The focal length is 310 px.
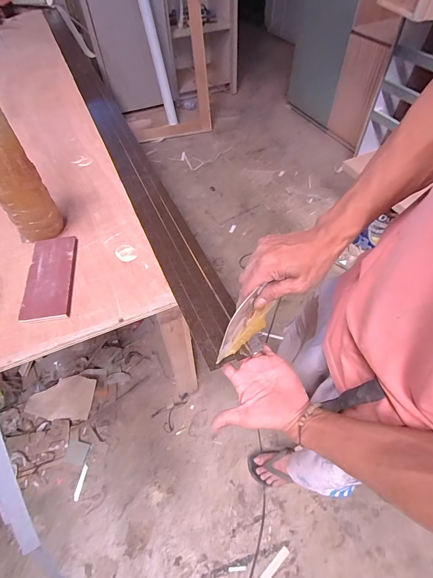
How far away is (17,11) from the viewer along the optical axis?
72.02 inches

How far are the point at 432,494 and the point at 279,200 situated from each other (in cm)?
195.6

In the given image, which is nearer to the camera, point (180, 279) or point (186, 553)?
point (180, 279)

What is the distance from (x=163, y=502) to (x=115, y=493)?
0.573ft

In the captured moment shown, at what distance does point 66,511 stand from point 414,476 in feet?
3.890

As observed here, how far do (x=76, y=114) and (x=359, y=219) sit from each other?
0.958m

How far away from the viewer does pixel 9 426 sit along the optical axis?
119.2cm

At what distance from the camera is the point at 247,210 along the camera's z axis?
2.001 meters

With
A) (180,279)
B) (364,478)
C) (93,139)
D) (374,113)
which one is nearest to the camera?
(364,478)

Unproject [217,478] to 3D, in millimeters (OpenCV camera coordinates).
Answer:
(4, 672, 1107)

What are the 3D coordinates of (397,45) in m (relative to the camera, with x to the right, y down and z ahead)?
(0.956, -1.284, 1.646)

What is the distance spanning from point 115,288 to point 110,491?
3.005 ft

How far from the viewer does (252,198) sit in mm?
2084

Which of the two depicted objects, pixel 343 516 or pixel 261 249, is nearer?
pixel 261 249

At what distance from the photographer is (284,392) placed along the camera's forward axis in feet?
1.471

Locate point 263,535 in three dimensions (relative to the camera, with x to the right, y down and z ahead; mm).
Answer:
(153, 798, 1010)

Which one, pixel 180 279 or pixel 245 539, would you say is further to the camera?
pixel 245 539

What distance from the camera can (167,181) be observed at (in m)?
2.195

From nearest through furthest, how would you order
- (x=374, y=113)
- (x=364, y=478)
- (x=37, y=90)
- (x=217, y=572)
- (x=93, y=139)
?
(x=364, y=478), (x=93, y=139), (x=217, y=572), (x=37, y=90), (x=374, y=113)

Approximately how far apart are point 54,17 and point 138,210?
210.7 centimetres

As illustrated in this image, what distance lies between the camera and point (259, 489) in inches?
42.49

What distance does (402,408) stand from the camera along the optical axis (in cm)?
36.4

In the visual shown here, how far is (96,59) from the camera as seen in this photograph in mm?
2115
